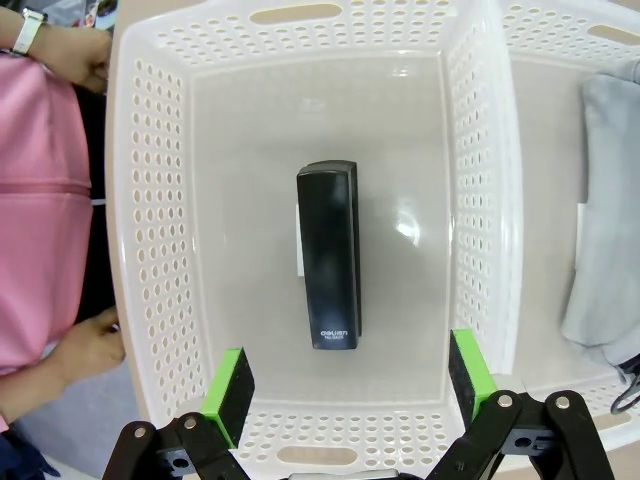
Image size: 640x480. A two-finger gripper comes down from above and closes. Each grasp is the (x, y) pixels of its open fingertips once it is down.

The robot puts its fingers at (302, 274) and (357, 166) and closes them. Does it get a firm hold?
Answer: No

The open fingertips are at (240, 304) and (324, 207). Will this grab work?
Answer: No

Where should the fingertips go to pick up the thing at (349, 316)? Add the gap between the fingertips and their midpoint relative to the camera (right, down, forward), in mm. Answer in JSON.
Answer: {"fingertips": [[292, 261], [373, 259]], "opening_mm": 51, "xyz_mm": [7, 9, 228]}

